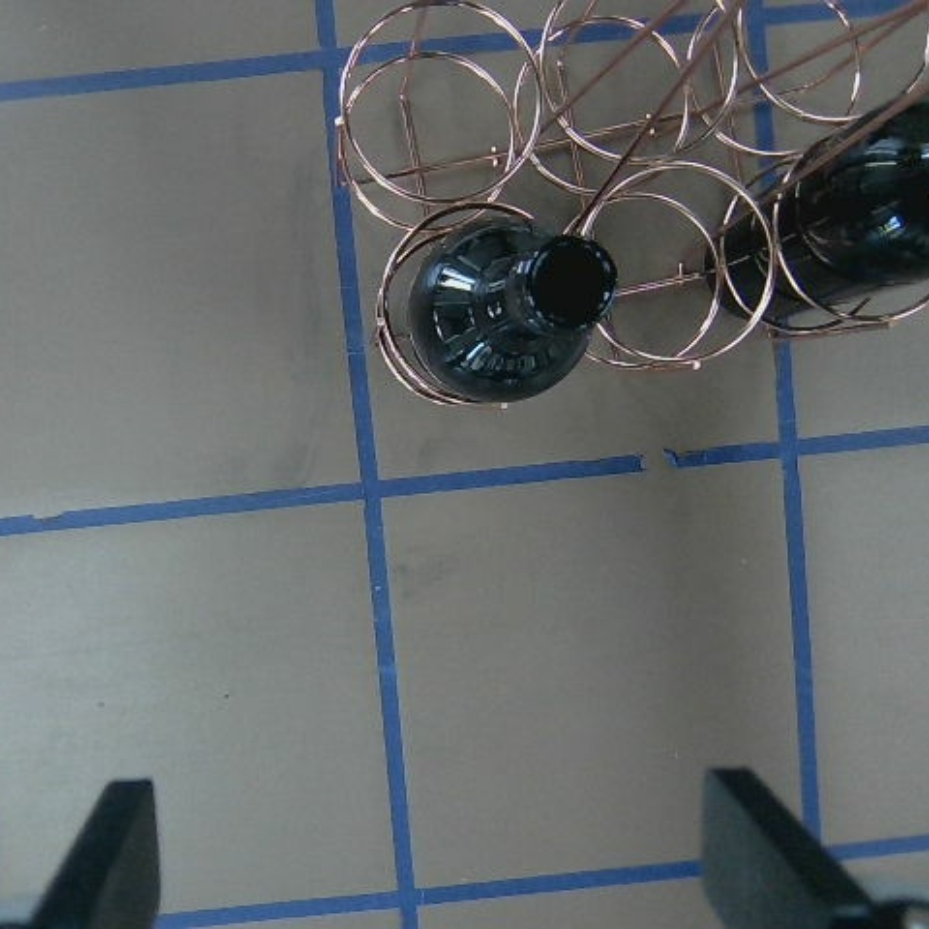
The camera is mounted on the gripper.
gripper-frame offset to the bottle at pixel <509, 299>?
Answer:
right: 0.034 m, up: 0.099 m, forward: 0.122 m
